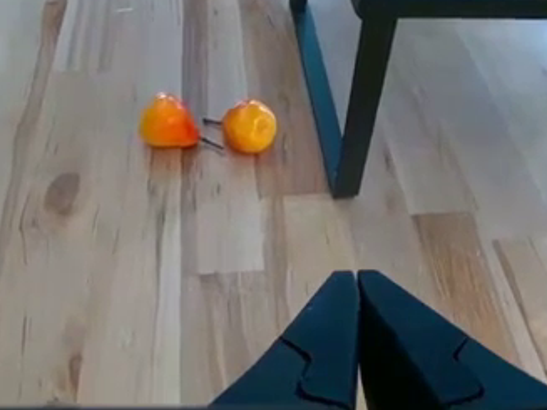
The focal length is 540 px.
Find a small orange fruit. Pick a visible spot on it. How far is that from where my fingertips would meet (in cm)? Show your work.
Where the fingertips would meet: pixel (364, 288), depth ~ 10.9 cm
Small orange fruit: pixel (251, 126), depth ~ 32.1 cm
Forward = object depth - fingertip depth = 32.1 - 10.9 = 21.2 cm
Right of the fingertips ~ -4.6 cm
Down from the fingertips ~ -5.9 cm
Straight-line distance = sqrt(forward**2 + right**2 + down**2) = sqrt(21.2**2 + (-4.6)**2 + (-5.9)**2) = 22.5 cm
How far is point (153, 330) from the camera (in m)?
0.259
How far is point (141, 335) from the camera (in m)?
0.257
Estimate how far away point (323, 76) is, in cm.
38.9
